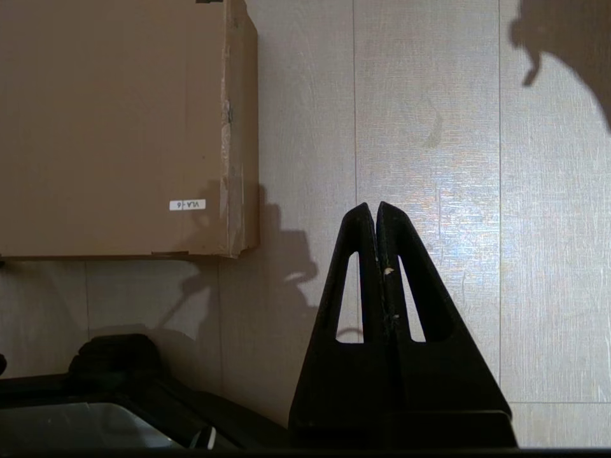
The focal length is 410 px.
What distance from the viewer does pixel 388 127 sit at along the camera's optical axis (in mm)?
582

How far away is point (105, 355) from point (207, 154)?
28.2 cm

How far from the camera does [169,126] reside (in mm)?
474

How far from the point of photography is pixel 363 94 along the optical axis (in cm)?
58.3

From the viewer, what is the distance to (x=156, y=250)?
1.521 ft

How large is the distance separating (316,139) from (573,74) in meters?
0.38

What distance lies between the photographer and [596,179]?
1.812 ft

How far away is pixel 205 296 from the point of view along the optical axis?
0.63 m

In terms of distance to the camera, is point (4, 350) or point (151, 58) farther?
point (4, 350)

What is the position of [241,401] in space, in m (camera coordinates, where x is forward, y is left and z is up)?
(0.623, 0.095, -0.260)

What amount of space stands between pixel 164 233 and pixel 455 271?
39.5 centimetres

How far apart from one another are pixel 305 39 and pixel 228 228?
31.0cm

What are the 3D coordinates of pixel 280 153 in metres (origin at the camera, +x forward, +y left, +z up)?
(0.604, 0.035, 0.110)

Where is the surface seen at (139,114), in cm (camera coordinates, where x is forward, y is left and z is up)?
(48.0, 18.6, 12.9)

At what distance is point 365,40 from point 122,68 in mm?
318

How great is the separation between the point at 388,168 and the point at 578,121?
279mm

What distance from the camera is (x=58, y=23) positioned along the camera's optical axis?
19.37 inches

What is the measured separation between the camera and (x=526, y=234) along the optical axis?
568 millimetres

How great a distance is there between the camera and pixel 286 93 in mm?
597
